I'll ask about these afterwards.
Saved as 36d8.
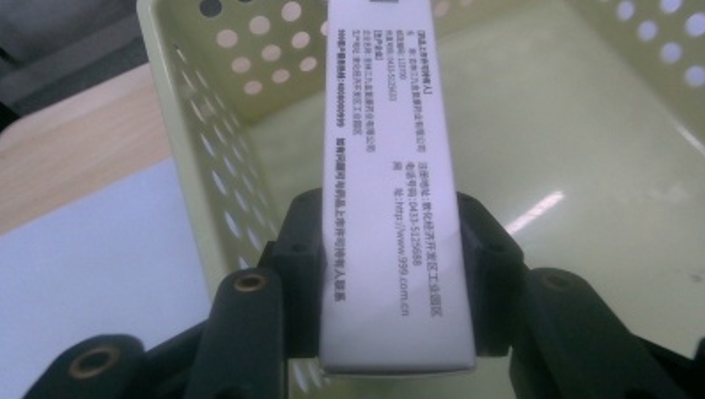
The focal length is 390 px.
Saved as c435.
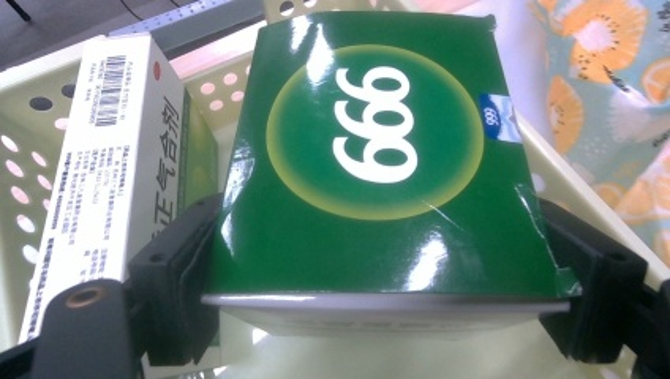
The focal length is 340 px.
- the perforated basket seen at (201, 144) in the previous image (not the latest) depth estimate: 12 cm.
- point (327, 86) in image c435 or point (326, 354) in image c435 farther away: Point (326, 354) in image c435.
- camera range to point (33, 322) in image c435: 10 cm.
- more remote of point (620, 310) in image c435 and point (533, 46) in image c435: Point (533, 46) in image c435.
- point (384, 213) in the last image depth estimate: 7 cm.
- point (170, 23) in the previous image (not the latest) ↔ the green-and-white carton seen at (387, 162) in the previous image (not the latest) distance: 11 cm.
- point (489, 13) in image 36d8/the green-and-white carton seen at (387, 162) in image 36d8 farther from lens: Point (489, 13) in image 36d8.
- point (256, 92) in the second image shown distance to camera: 9 cm.
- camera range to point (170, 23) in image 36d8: 14 cm.
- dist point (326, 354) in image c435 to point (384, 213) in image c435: 14 cm.
